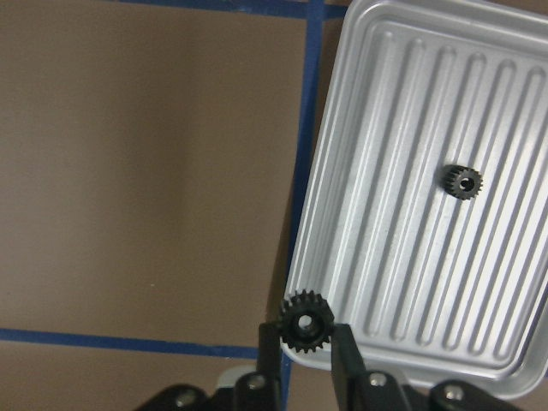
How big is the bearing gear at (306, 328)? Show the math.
Real size ≈ 2.3 cm
Edges: (306, 291), (306, 352)
Size in pixels = 352 - 291 = 61 px
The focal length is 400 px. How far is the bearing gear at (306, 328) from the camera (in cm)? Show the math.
Distance from the camera = focal length × real size / size in pixels = 400 × 2.3 / 61 = 15.1 cm
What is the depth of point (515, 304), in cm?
28.7
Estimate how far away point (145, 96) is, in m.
0.254
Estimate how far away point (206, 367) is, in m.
0.298
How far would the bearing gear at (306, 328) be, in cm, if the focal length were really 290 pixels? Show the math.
Distance from the camera = focal length × real size / size in pixels = 290 × 2.3 / 61 = 10.9 cm
